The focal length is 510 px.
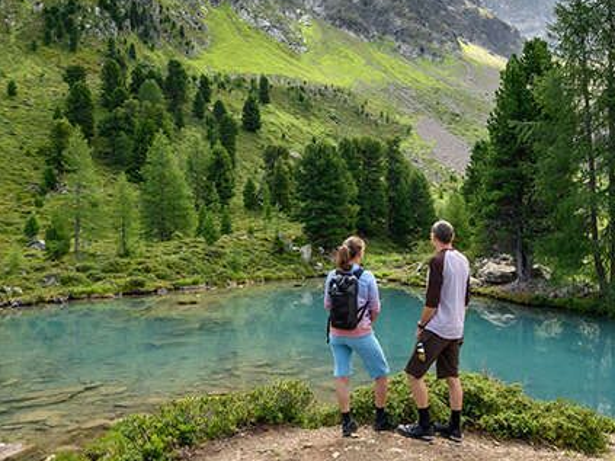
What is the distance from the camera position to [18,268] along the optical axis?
41014mm

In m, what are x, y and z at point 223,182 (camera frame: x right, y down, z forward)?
(-11.94, -7.17, 75.34)

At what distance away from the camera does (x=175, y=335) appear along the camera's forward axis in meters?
25.1

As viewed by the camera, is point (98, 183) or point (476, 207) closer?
point (476, 207)

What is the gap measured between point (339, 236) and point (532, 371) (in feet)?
125

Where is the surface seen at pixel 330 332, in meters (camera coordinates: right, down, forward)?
(0.42, 1.66, 8.61)

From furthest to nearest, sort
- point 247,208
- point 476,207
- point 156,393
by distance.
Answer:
point 247,208 > point 476,207 > point 156,393

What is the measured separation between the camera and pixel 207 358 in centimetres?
2048

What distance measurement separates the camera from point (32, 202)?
6123cm

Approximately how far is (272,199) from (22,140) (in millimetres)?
36825

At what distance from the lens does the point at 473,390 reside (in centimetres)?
990

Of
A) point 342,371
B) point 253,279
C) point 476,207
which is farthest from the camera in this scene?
point 253,279

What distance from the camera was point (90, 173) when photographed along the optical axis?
47.6m

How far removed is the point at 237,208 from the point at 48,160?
25.4 metres

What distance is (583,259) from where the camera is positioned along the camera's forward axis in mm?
28113

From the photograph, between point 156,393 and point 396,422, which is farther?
point 156,393

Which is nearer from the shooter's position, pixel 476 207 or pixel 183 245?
pixel 476 207

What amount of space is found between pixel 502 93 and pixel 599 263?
13240mm

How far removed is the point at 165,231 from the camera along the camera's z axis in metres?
58.7

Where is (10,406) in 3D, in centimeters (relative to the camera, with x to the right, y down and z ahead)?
(-815, 482, 1534)

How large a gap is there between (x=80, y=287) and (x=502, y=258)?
30.9m

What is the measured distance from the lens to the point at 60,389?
666 inches

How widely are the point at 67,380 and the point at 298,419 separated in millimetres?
10428
